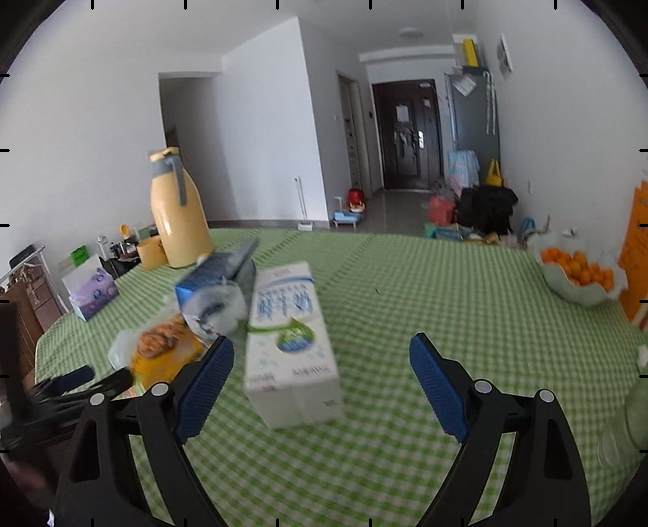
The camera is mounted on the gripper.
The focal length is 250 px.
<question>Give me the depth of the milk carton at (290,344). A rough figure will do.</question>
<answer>Approximately 0.2 m.</answer>
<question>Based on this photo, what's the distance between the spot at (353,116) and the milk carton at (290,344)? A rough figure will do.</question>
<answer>Straight line: 4.1 m.</answer>
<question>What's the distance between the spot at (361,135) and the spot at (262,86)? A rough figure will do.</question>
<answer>1.8 m</answer>
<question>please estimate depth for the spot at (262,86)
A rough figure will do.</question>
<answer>The depth is 2.5 m.</answer>
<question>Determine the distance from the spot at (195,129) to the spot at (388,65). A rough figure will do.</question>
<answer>3.6 m</answer>
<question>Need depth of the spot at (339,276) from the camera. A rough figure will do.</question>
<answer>The depth is 0.4 m.</answer>
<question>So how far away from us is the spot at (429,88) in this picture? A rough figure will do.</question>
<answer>3.3 m, roughly.</answer>
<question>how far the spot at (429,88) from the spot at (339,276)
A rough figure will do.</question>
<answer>Close to 4.7 m.</answer>
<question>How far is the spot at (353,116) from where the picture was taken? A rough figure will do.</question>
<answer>It's 3.4 m away.</answer>
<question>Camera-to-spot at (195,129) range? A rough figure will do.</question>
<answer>3.2 m, roughly.</answer>
